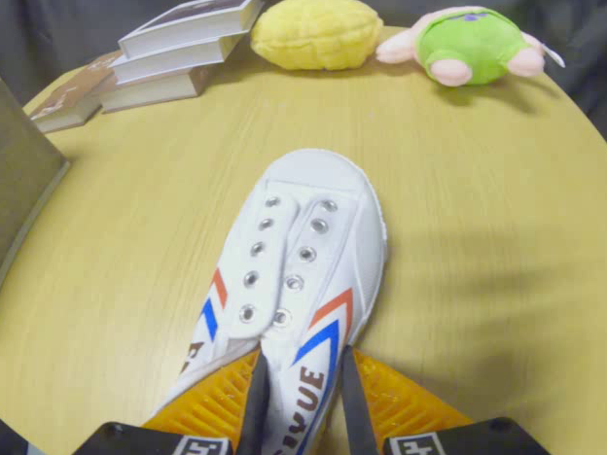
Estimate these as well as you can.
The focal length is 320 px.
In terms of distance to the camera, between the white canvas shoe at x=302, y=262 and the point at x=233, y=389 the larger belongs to the white canvas shoe at x=302, y=262.
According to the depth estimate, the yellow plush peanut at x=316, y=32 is 0.302 m from the camera.
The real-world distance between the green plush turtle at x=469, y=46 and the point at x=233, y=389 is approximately 0.387 m.
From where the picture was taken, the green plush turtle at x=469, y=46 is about 0.253 m away.
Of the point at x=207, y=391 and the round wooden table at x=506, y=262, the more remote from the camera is the round wooden table at x=506, y=262.
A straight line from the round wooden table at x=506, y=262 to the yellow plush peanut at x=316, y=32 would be 0.331 m long.
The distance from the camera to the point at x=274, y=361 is 0.131 m.
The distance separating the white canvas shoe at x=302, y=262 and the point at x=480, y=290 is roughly 0.116 m.
